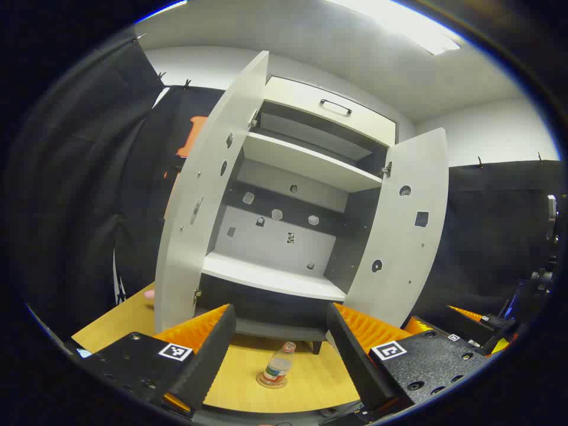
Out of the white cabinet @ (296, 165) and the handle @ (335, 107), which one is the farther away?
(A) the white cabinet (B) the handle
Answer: (A) the white cabinet
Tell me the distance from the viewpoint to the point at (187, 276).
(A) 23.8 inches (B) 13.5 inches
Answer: (B) 13.5 inches
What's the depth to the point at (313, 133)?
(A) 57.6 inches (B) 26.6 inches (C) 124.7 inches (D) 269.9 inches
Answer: (B) 26.6 inches
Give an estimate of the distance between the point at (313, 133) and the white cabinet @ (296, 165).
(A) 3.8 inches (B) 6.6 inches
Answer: (B) 6.6 inches
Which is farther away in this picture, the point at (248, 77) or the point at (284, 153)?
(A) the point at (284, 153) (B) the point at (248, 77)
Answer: (A) the point at (284, 153)
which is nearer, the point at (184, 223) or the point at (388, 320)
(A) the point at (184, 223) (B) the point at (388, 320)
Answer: (A) the point at (184, 223)
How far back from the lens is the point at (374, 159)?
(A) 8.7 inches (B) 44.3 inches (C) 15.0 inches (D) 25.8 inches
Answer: (D) 25.8 inches
